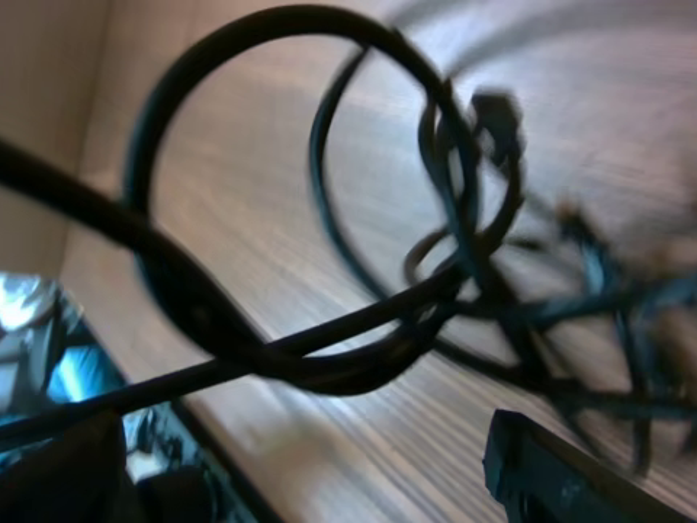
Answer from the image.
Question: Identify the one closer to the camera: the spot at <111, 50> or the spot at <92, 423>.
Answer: spot at <92, 423>

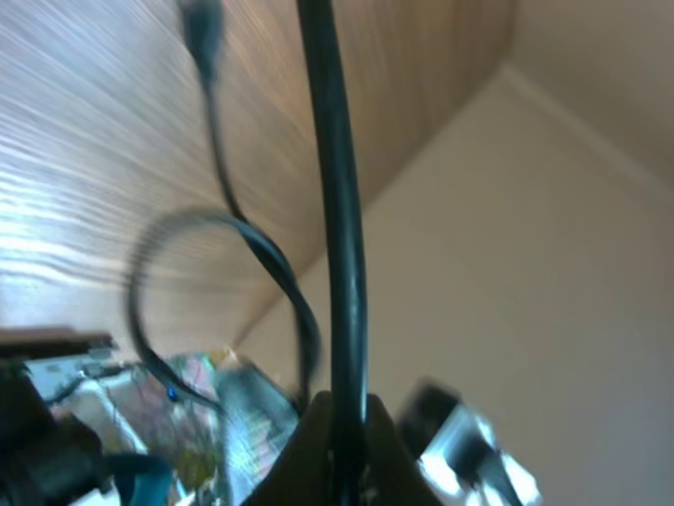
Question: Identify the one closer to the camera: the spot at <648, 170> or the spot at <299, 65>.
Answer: spot at <299, 65>

